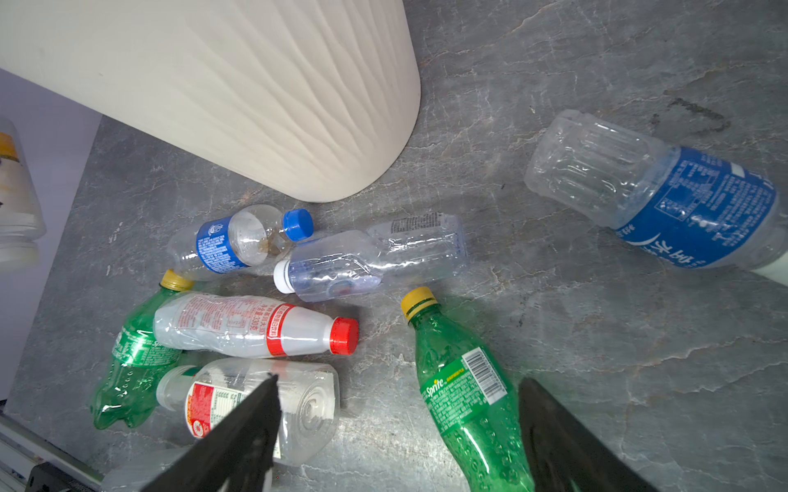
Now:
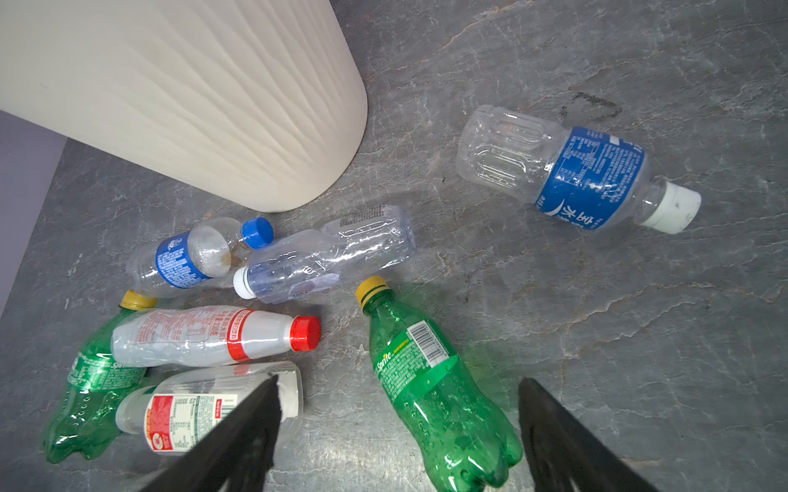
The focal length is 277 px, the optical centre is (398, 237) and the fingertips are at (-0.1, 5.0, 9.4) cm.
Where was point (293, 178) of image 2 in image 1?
[340, 173]
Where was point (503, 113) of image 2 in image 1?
[594, 123]
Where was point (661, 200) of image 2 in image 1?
[786, 248]
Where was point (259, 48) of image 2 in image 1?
[327, 34]
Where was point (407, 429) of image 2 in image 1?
[449, 454]
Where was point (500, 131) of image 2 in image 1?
[590, 145]
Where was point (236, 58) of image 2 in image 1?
[302, 46]
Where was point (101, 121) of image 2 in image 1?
[155, 110]
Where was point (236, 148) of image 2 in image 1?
[288, 142]
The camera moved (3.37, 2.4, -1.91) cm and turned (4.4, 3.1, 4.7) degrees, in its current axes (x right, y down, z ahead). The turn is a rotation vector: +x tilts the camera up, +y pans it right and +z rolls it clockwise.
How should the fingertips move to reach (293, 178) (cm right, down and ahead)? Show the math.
In image 1: (340, 173)
Lens distortion: small
Without the rotation = (340, 173) rotated by (-4.4, -3.1, -4.7) degrees = (321, 200)
Parallax in x = 321 - 293 = 28 px
Pixels from centre = 321 - 398 = -77 px
Depth = (focal length × move right - pixels from centre × move ahead) / parallax = (277 × 3.37 - (-77) × (-1.91)) / 28 = (933.49 - 147.07) / 28 = 786.42 / 28 = 28.1 cm
Right of the camera ≈ -10.7 cm
Down from the camera ≈ -5.5 cm
Offset = (right, down, depth) - fingertips = (-10.7, -5.5, 28.1) - (-0.1, 5.0, 9.4) = (-10.6, -10.5, 18.7) cm
Between the fingers? no
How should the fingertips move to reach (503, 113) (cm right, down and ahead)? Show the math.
In image 1: (594, 123)
Lens distortion: small
Without the rotation = (594, 123) rotated by (-4.4, -3.1, -4.7) degrees = (559, 137)
Parallax in x = 559 - 503 = 56 px
Pixels from centre = 559 - 398 = 161 px
Depth = (focal length × move right - pixels from centre × move ahead) / parallax = (277 × 3.37 - 161 × (-1.91)) / 56 = (933.49 - (-307.51)) / 56 = 1241 / 56 = 22.2 cm
Right of the camera ≈ 8.4 cm
Down from the camera ≈ -9.3 cm
Offset = (right, down, depth) - fingertips = (8.4, -9.3, 22.2) - (-0.1, 5.0, 9.4) = (8.5, -14.3, 12.8) cm
Between the fingers? no
